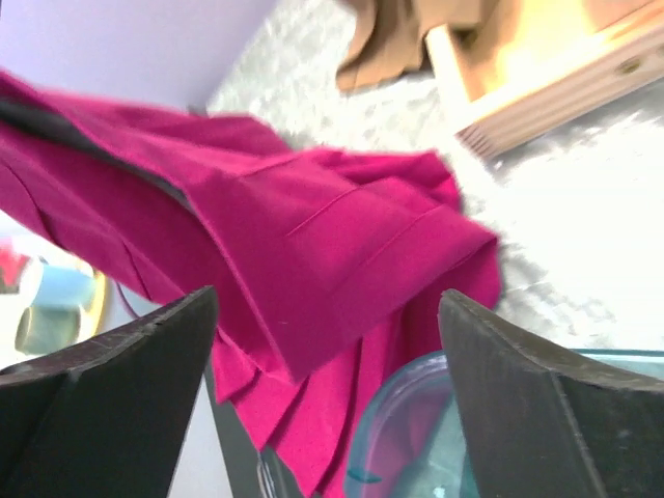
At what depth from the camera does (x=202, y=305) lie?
13.4 centimetres

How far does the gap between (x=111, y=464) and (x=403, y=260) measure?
184 mm

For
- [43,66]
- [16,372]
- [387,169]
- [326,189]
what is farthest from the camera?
[43,66]

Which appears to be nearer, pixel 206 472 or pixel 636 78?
pixel 636 78

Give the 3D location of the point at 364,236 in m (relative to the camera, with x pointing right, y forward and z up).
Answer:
(0.014, 0.235, 0.006)

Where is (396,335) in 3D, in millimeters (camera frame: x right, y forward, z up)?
(44, 314, -68)

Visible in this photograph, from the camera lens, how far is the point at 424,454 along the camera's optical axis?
0.268 m

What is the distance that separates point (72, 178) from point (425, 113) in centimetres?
29.7

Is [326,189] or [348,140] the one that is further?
[348,140]

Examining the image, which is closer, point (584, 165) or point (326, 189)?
point (326, 189)

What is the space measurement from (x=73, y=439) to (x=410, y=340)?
0.264 meters

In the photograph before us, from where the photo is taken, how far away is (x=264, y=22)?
0.663m

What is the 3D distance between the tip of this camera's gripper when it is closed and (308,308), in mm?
57

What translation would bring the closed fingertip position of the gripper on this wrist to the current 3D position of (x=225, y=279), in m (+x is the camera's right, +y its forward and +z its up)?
(-0.054, 0.060, 0.002)

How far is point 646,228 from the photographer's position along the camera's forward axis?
0.243 metres

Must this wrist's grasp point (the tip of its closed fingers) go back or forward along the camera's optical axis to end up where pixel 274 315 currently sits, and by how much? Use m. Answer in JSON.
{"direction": "forward", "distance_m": 0.044}

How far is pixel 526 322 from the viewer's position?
0.898ft

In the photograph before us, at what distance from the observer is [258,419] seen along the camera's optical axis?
394 mm

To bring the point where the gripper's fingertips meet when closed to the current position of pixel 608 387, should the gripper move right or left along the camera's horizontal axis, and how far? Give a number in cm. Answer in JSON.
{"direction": "right", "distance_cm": 4.6}

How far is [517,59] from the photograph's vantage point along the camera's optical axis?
1.070ft

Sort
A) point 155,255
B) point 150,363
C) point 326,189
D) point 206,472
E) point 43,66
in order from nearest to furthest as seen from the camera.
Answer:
1. point 150,363
2. point 155,255
3. point 326,189
4. point 206,472
5. point 43,66

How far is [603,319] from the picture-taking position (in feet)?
0.804

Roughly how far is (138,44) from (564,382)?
751 mm

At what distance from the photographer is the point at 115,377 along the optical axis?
8.4 cm

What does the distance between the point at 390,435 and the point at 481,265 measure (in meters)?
0.134

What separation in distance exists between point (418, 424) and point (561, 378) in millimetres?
200

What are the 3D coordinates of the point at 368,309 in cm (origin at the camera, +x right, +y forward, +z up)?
(1.6, 22.4, -3.4)
